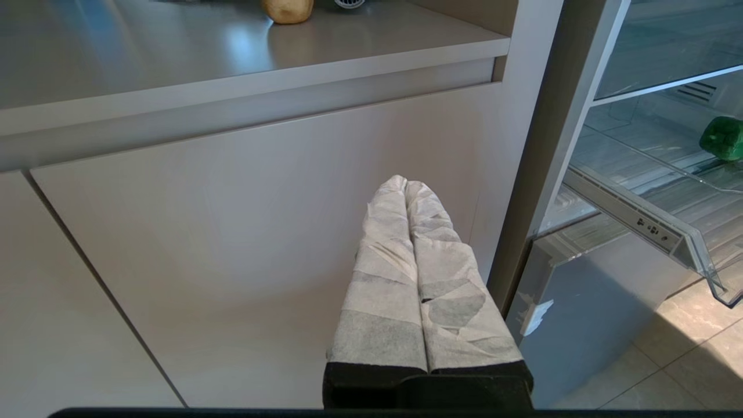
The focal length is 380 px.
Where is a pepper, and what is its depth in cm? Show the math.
Position in the image: (723, 139)
Edges: (720, 115), (720, 160)
Apparent span = 160 - 115 = 45 px
Real span ≈ 8.6 cm
Distance = focal length * real span / apparent span = 380 * 8.6 / 45 = 72.6 cm
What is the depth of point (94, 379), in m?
0.41
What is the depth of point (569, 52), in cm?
42.8
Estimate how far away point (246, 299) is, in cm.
43.2
